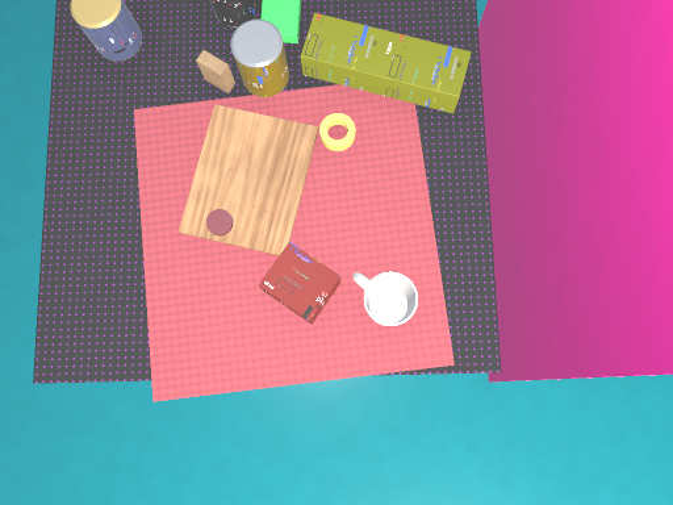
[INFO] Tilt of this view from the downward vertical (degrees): 11
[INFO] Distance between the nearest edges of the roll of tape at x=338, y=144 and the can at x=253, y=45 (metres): 0.085
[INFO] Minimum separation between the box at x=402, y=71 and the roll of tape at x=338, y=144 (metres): 0.053
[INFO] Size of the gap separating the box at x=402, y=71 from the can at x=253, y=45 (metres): 0.022
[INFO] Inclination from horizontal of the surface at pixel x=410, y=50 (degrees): 0
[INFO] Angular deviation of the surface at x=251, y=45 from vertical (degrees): 90
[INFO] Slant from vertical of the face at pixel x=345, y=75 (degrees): 0
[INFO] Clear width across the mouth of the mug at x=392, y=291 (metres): 0.068
